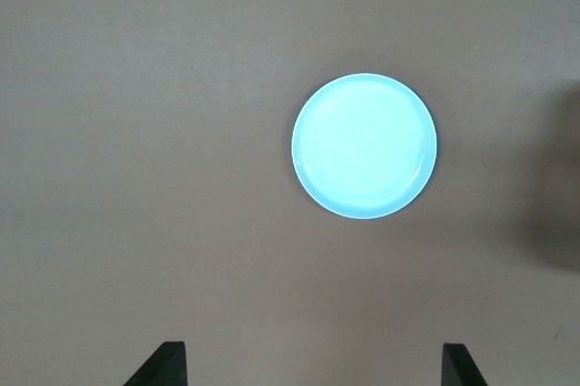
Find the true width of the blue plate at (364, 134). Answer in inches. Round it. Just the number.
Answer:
7
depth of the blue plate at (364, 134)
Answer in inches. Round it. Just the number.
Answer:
22
